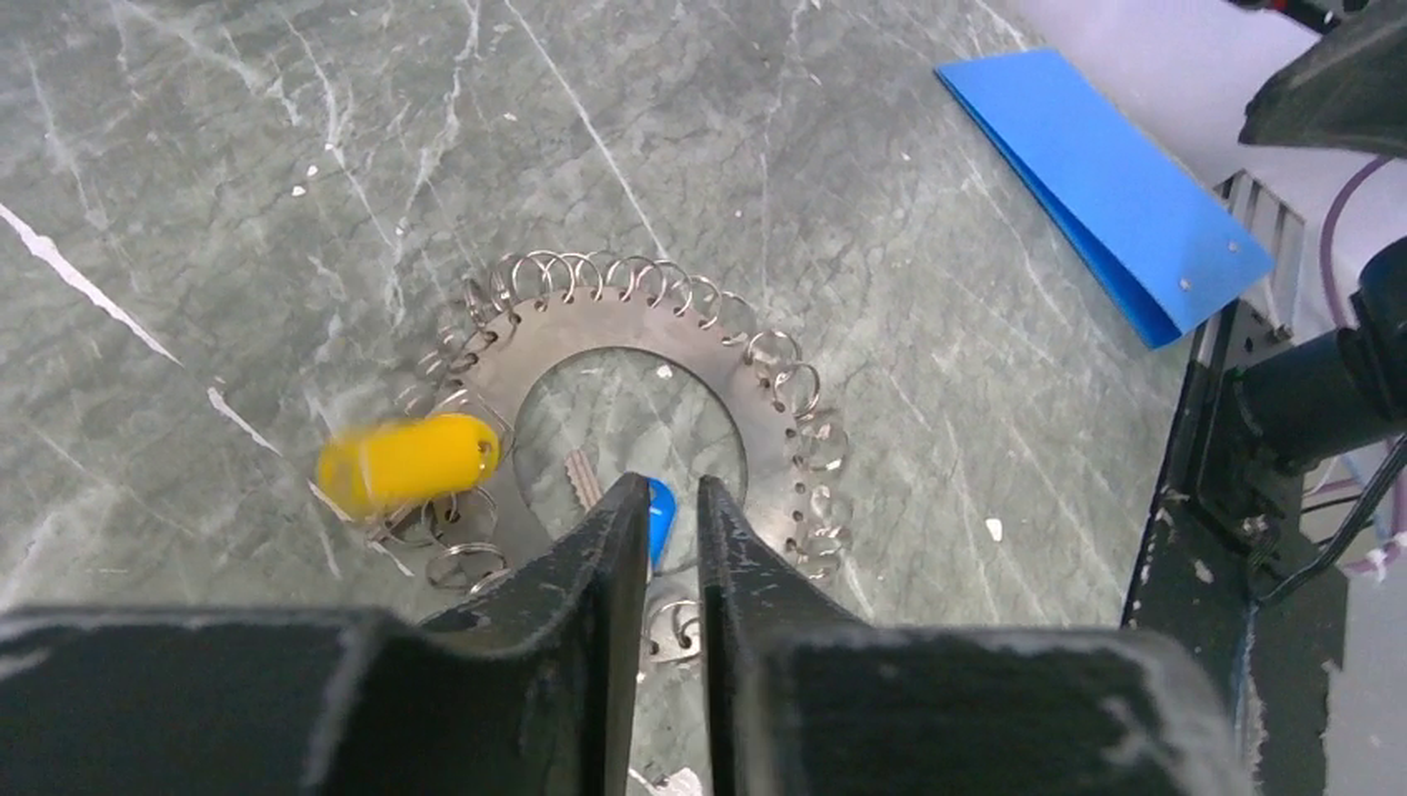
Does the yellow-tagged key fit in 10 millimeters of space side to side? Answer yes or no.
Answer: No
